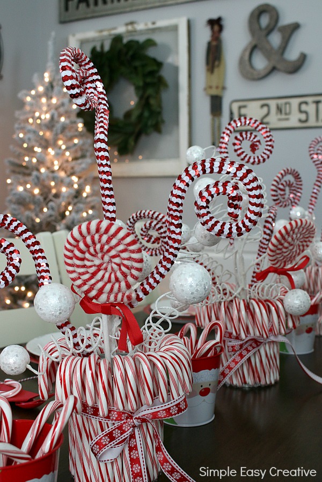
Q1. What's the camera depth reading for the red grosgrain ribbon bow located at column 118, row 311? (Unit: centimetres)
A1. 91.7

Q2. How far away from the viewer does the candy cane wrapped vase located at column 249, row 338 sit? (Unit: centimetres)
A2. 120.3

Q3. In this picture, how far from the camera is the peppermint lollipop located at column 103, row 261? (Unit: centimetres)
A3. 89.0

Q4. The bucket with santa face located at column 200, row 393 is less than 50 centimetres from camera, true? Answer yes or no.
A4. no

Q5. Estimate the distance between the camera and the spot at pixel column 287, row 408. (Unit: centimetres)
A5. 112.6

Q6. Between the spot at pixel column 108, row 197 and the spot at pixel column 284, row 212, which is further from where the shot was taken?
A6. spot at pixel column 284, row 212

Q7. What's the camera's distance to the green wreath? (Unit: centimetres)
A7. 295.5

